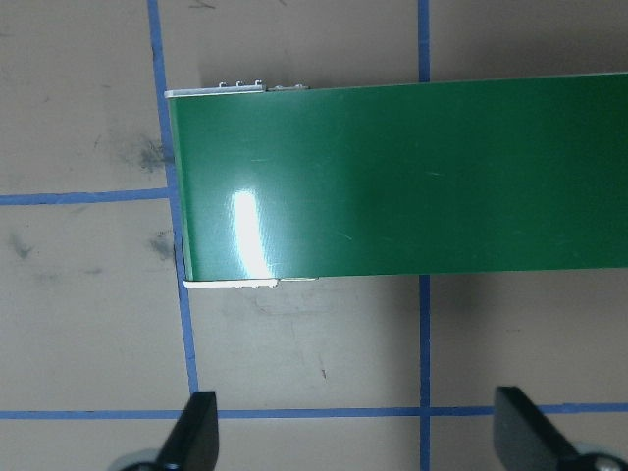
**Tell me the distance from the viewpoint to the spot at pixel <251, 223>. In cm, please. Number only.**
37.7

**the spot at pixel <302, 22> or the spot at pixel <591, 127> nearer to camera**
spot at pixel <591, 127>

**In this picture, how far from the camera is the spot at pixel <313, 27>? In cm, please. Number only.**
40.9

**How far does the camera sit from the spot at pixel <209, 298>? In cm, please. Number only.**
46.1

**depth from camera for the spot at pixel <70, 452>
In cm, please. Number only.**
50.3

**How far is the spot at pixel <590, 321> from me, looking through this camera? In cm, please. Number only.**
44.3

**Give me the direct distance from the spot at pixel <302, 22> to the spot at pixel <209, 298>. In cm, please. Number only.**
27.9

